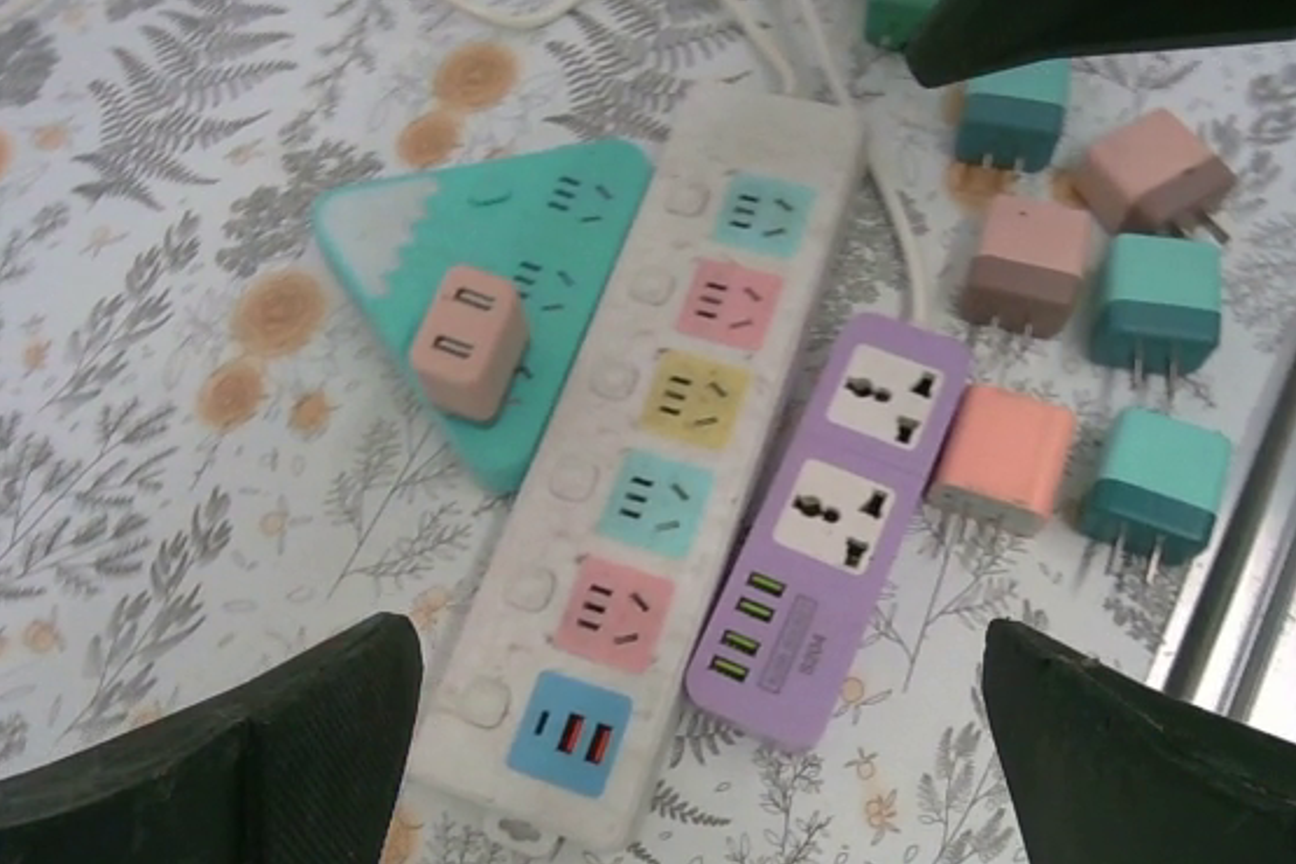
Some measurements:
Q: If a person looks straight into the lens, is the teal power strip near (540,220) on their right side relative to the teal socket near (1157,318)?
A: yes
Q: If the image were flipped left-to-right, on which side of the plug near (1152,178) would the white power strip near (549,715) be, left or right?
A: right
Q: If the camera were pointing due north, would the teal power strip near (540,220) be west or east of the teal socket?
A: west
Q: If paper is unrolled rightward across the image from beyond both, which of the white power strip near (549,715) or the plug vanishes under it first?
A: the white power strip
Q: Suppose the photo is turned upside down. Does the teal socket end up nearer the bottom than the white power strip near (549,715)?
A: yes
